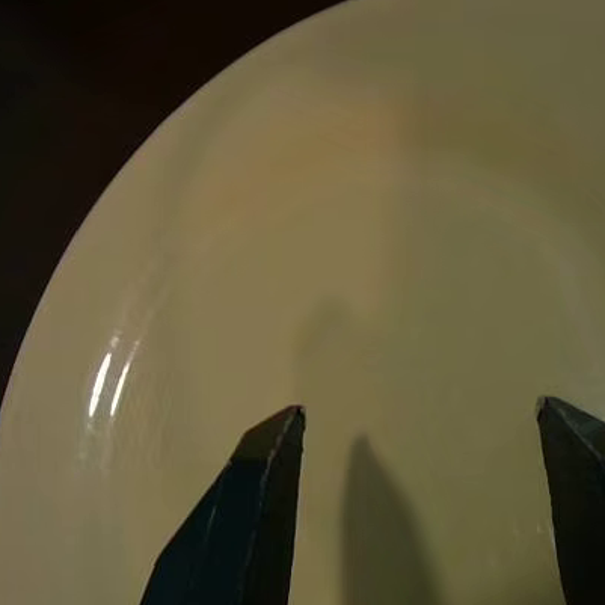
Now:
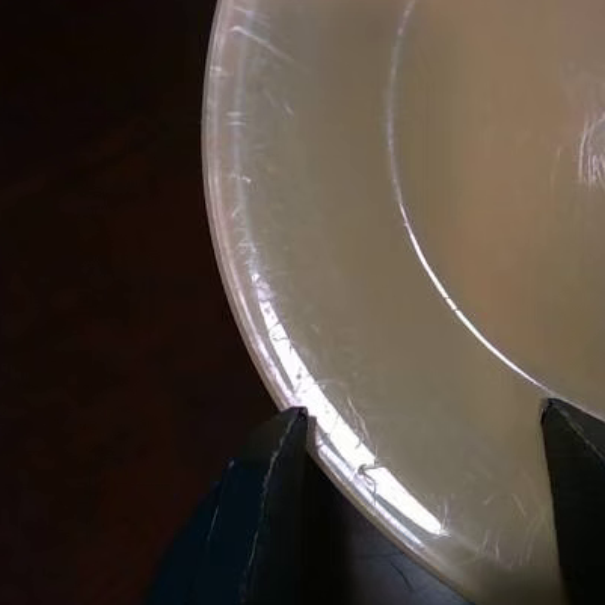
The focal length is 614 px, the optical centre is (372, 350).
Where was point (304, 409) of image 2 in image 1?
moved
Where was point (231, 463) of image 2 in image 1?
on the gripper
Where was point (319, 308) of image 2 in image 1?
out of view
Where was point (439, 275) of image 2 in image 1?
out of view
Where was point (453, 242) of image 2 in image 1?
out of view
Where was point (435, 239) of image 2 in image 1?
out of view
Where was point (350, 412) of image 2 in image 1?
out of view
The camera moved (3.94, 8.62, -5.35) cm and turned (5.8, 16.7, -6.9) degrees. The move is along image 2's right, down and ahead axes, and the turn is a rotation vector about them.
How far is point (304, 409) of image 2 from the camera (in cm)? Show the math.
Match in image 1: it moved, so can't triangulate
Estimated depth ≈ 11.2 cm
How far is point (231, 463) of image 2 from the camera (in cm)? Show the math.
Match in image 1: it moves with the camera, so can't triangulate
Estimated depth ≈ 8.2 cm
